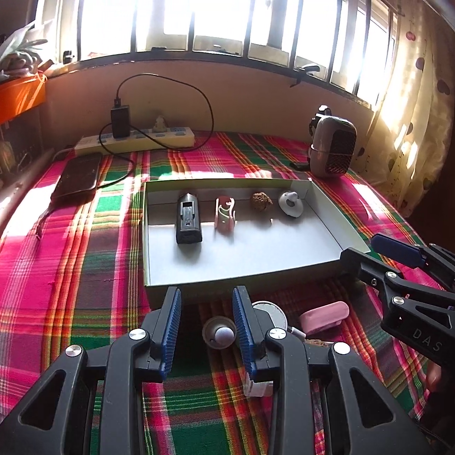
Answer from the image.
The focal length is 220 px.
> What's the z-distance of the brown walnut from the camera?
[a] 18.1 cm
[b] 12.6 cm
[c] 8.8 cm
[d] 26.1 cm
d
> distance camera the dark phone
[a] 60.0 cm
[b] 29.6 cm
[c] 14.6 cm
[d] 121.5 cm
b
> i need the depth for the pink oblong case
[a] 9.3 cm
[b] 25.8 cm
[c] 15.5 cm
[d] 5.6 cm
c
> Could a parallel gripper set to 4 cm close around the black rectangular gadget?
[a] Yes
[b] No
a
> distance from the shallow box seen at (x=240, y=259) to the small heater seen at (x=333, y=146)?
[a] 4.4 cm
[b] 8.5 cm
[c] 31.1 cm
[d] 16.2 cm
c
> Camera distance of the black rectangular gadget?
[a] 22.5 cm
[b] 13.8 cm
a
